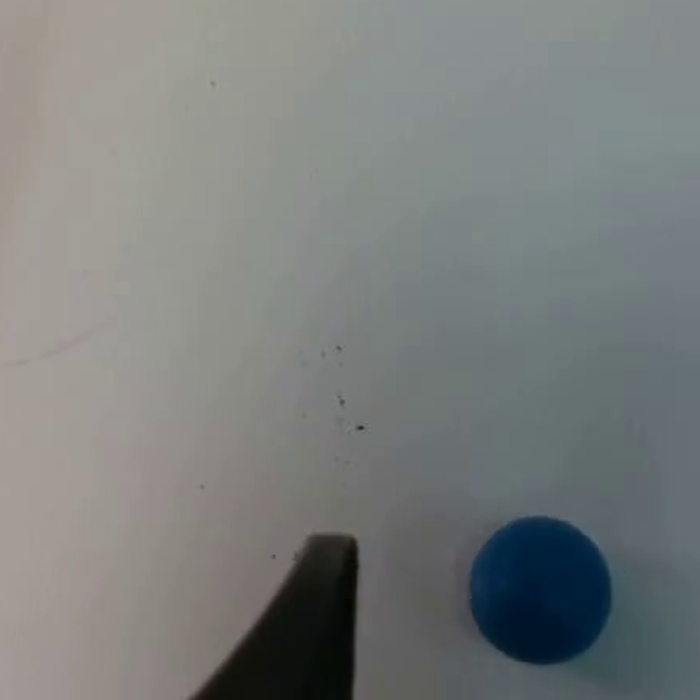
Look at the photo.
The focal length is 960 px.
how wide is the ball, more than 3 inches? (yes/no)
no
Camera-to-ball range?
approx. 11.2 inches
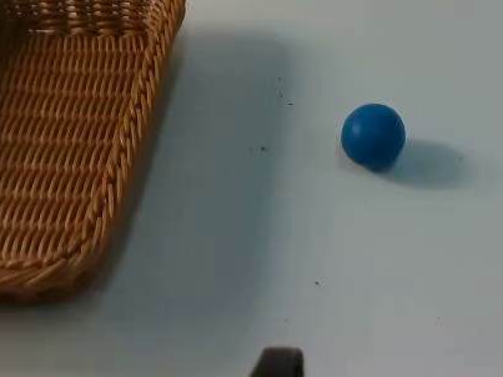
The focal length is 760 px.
Camera-to-basket range?
approx. 21.5 inches
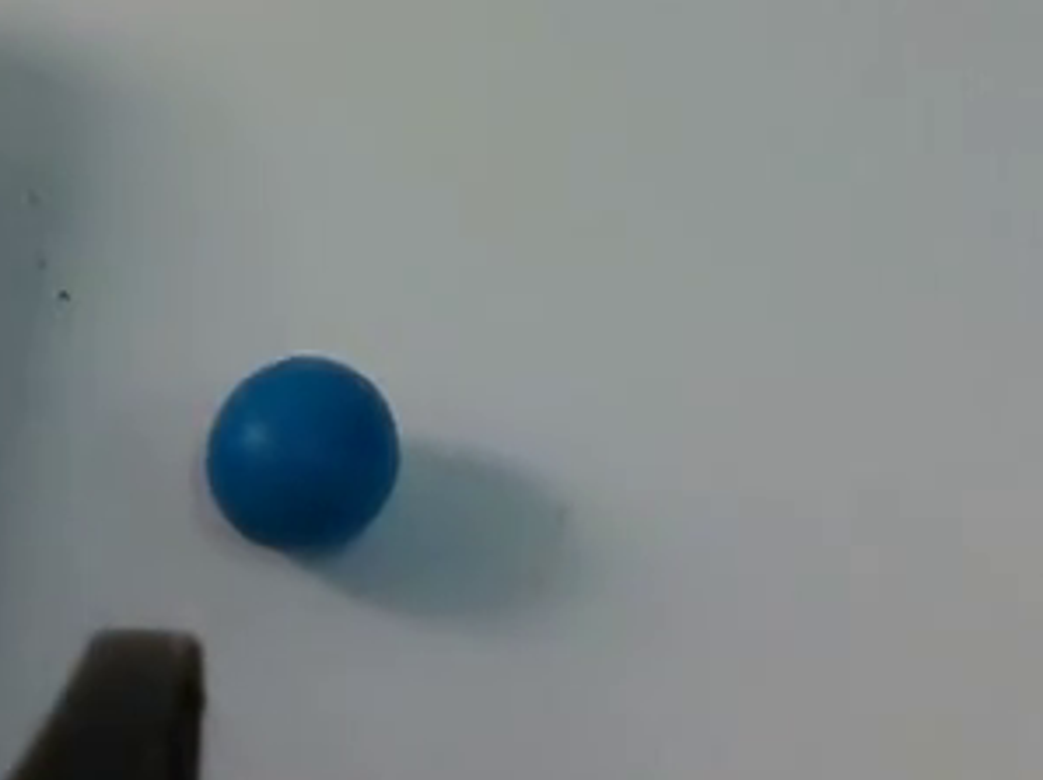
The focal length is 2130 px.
Camera-to-ball range?
approx. 18.1 inches
